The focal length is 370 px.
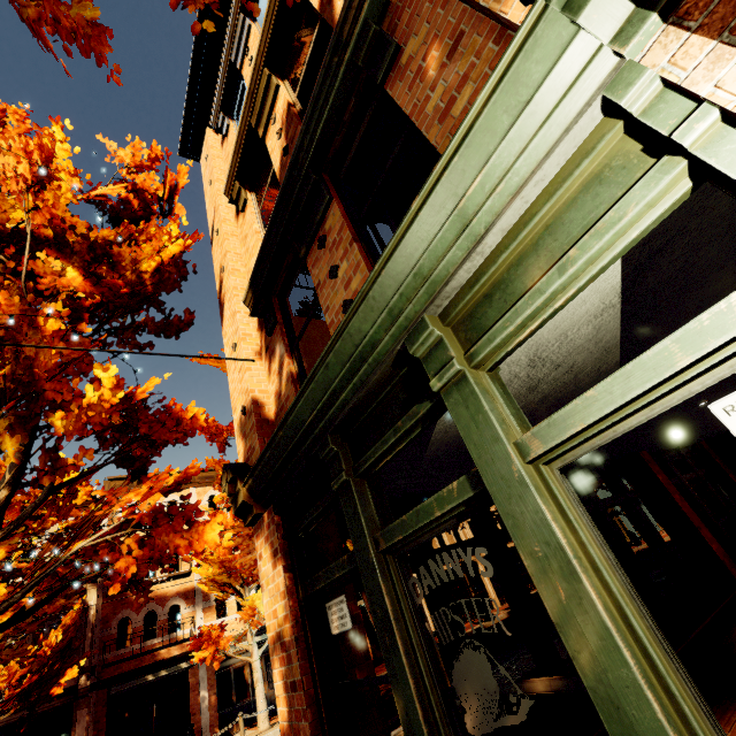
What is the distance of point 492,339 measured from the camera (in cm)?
200

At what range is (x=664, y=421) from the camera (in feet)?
24.5

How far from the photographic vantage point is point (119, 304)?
5.88m

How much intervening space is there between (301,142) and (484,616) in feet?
21.5

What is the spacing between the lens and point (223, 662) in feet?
55.8

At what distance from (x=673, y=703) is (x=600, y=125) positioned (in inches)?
88.8

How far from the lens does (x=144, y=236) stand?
6.75 m

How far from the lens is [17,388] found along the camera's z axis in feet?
12.8

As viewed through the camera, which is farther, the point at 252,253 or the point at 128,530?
the point at 252,253

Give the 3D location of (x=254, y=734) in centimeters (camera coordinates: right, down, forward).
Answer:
(-415, 1341, 1347)

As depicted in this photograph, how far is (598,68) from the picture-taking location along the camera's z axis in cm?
146

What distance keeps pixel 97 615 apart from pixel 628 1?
2255 cm

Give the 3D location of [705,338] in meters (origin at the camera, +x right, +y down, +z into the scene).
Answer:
(1.17, -0.10, 1.27)

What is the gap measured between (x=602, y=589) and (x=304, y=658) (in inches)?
123

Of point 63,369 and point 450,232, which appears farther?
point 63,369

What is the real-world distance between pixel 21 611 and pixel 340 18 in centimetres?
672

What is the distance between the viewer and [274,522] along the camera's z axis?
164 inches

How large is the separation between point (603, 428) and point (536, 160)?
1237 mm

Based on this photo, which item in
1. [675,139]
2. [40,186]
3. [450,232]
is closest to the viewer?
[675,139]

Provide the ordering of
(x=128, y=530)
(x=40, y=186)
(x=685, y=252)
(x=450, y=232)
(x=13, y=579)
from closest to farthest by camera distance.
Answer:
(x=450, y=232) < (x=685, y=252) < (x=128, y=530) < (x=40, y=186) < (x=13, y=579)

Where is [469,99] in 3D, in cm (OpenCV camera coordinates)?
(63, -165, 227)

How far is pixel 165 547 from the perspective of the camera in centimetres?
396

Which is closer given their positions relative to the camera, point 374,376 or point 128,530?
point 374,376
